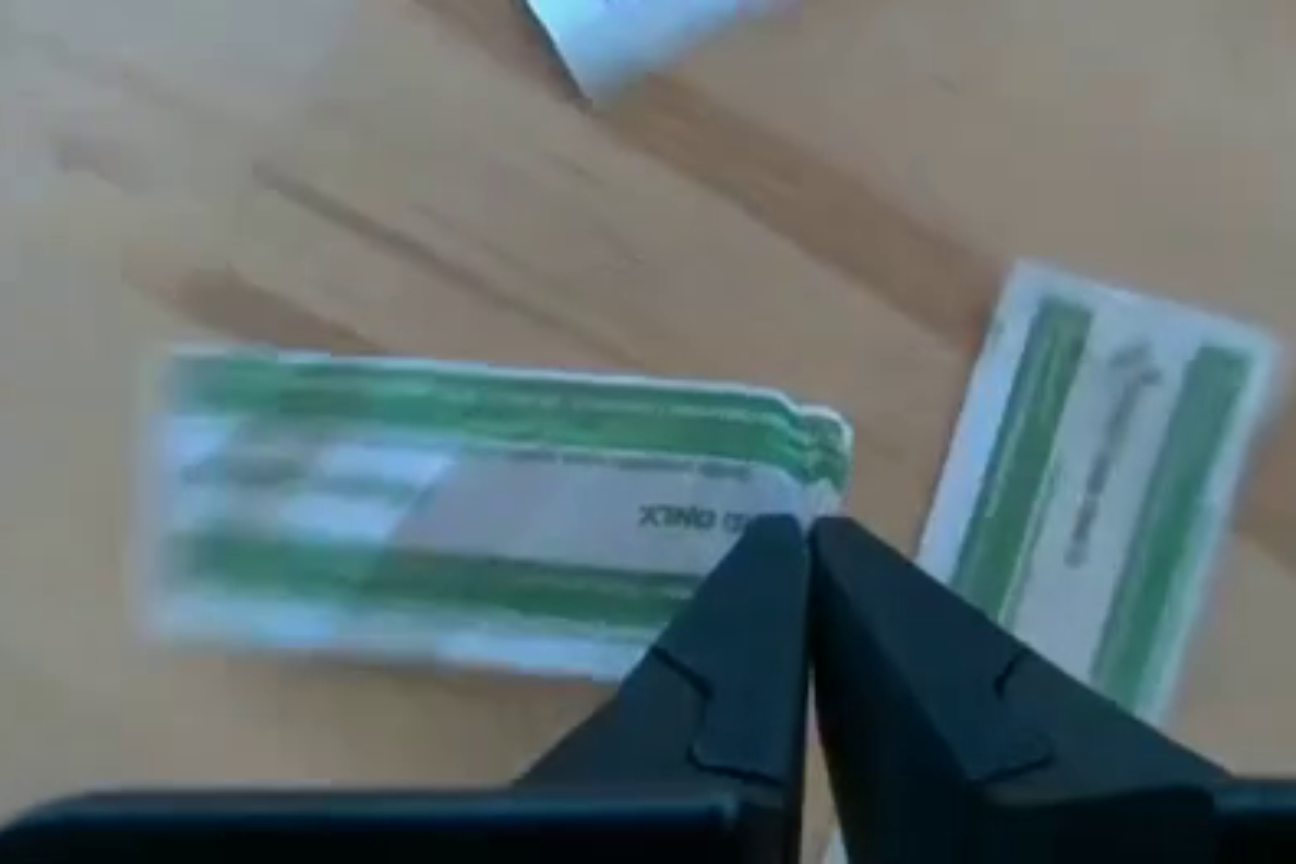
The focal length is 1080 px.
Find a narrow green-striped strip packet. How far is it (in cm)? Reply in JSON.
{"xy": [469, 505], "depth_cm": 12.4}
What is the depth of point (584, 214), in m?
0.122
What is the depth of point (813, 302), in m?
0.124
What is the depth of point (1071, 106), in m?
0.123
